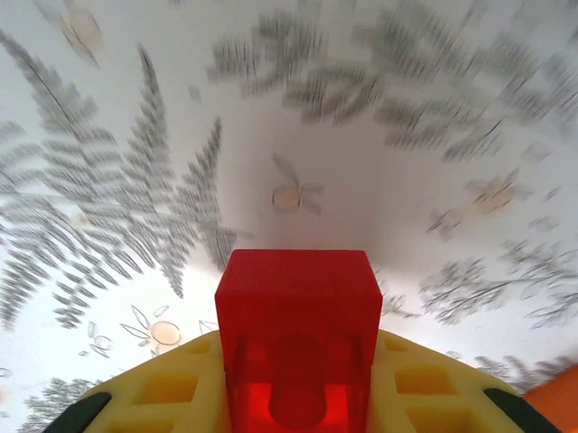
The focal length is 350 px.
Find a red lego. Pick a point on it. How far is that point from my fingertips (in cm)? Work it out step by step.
Where the fingertips would meet: pixel (296, 350), depth ≈ 9.3 cm
Red lego: pixel (298, 311), depth ≈ 6.8 cm
Ahead = object depth - fingertip depth = 6.8 - 9.3 = -2.5 cm
Right of the fingertips ≈ 0.0 cm
Down from the fingertips ≈ -1.7 cm
Straight-line distance = sqrt(ahead^2 + right^2 + down^2) = sqrt((-2.5)^2 + 0.0^2 + (-1.7)^2) = 3.0 cm
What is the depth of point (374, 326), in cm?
7.1
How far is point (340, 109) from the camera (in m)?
0.101
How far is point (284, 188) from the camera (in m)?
0.109
